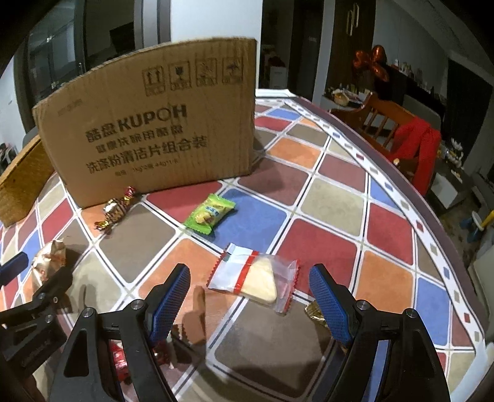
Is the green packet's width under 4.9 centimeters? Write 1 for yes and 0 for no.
1
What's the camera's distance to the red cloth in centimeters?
Somewhere near 42.3 centimeters.
